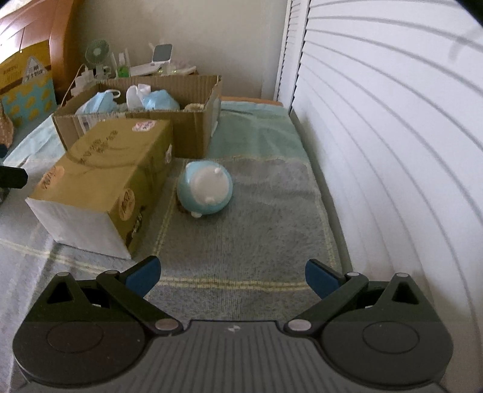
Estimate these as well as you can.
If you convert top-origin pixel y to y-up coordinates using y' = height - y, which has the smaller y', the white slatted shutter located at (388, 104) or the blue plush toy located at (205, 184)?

the blue plush toy

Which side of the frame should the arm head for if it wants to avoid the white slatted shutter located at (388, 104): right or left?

left

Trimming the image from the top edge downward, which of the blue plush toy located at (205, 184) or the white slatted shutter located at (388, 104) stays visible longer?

the blue plush toy

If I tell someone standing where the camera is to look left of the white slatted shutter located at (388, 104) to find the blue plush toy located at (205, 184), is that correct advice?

yes

